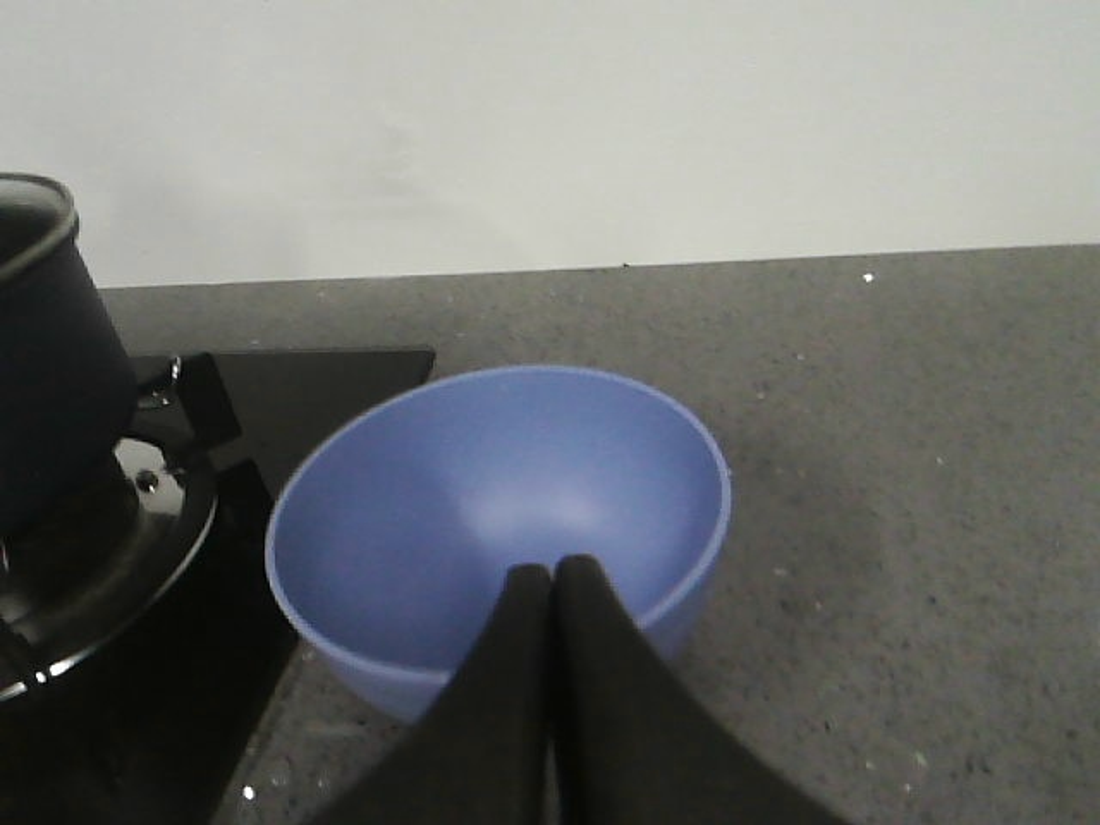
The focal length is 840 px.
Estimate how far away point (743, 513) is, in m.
0.35
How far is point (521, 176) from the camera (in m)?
0.54
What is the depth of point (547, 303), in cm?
51.9
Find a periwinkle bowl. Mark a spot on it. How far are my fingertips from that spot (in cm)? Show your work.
Where the fingertips would meet: pixel (561, 623), depth ≈ 11.7 cm
Periwinkle bowl: pixel (501, 518), depth ≈ 34.5 cm
Forward = object depth - fingertip depth = 34.5 - 11.7 = 22.8 cm
Right of the fingertips ≈ -2.3 cm
Down from the fingertips ≈ 1.9 cm
Distance = √(forward² + right² + down²) = √(22.8² + (-2.3)² + 1.9²) = 23.0 cm
